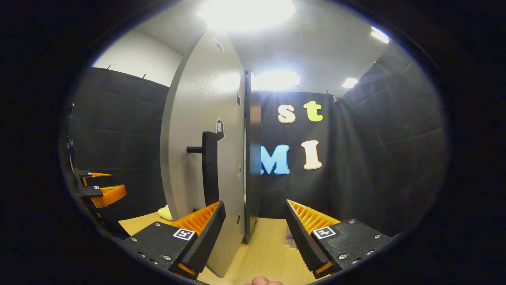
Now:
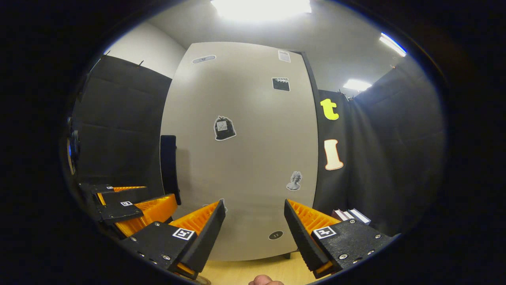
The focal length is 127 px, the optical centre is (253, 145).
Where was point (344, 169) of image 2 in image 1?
[323, 169]
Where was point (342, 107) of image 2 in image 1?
[328, 108]
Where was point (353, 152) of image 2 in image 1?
[334, 153]
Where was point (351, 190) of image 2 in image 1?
[330, 190]
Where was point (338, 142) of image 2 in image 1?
[319, 143]
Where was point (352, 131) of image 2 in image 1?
[335, 132]
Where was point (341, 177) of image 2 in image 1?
[320, 177]
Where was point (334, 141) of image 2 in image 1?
[315, 142]
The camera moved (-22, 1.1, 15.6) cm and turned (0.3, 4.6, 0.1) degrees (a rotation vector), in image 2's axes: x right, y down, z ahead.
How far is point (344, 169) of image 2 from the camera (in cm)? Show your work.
Same point in image 1: (323, 169)
Lens distortion: too large to triangulate
Depth by eye: about 82.0 cm
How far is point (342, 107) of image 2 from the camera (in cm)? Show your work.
Same point in image 1: (328, 108)
Lens distortion: too large to triangulate
Depth by eye: about 99.5 cm
